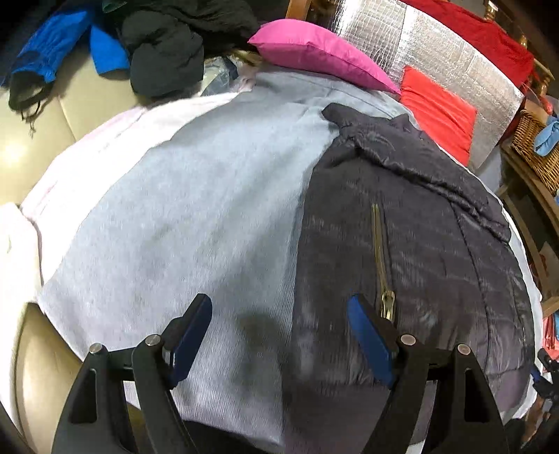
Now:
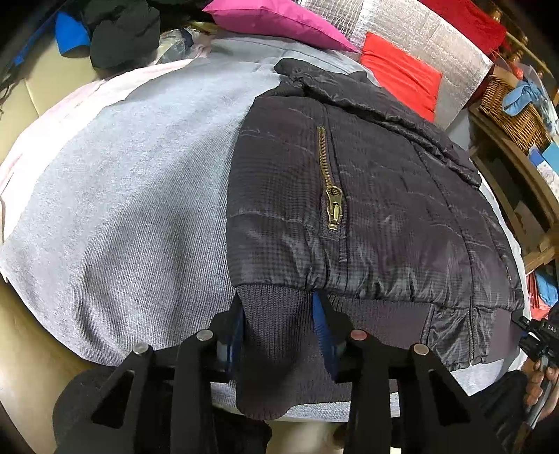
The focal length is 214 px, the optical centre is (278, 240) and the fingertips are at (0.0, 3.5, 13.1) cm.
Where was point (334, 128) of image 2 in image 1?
[387, 206]
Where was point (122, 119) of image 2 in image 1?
[172, 171]
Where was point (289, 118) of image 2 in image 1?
[347, 200]
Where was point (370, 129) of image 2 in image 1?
[417, 198]
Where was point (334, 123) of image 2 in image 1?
[387, 198]
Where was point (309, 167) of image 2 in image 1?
[366, 268]
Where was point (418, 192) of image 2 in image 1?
[454, 274]
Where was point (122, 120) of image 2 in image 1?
[172, 172]
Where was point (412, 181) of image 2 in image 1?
[450, 261]
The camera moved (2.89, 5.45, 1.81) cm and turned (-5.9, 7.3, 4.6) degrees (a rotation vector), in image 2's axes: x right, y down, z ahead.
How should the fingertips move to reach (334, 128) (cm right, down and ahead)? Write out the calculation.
Match in image 1: (387, 206)
Lens distortion: too large to triangulate
Depth ≈ 20.2 cm
Right of the camera ≈ 6.0 cm
Down from the camera ≈ -12.0 cm
From the fingertips = (right, down, depth) − fingertips = (6.0, -12.0, 20.2) − (0.0, 3.5, 13.1) = (6.0, -15.5, 7.1) cm
Is that point where the fingertips would close? no
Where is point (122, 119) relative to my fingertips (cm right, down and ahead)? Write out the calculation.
Match in image 1: (172, 171)
Lens distortion: too large to triangulate
Depth ≈ 16.9 cm
Right of the camera ≈ -18.2 cm
Down from the camera ≈ -14.0 cm
From the fingertips = (right, down, depth) − fingertips = (-18.2, -14.0, 16.9) − (0.0, 3.5, 13.1) = (-18.2, -17.5, 3.8) cm
Is that point where the fingertips would close? no
